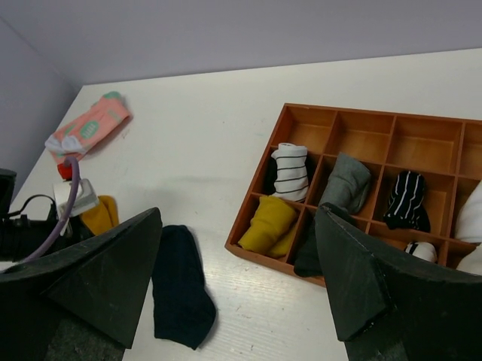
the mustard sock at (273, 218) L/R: Right.
